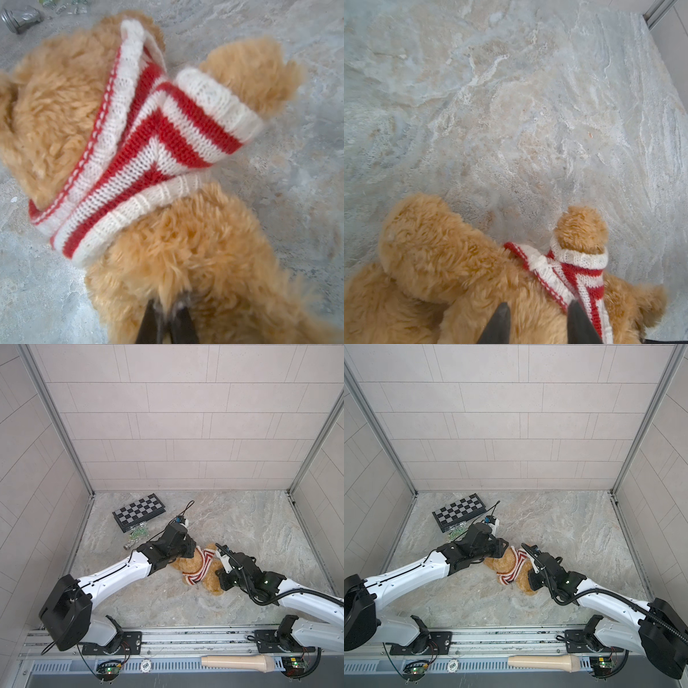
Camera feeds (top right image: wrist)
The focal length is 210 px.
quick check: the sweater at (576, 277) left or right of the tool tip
right
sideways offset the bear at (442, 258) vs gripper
left: 6.6 cm
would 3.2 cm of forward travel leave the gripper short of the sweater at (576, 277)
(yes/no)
yes
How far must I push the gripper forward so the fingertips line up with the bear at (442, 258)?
5.4 cm
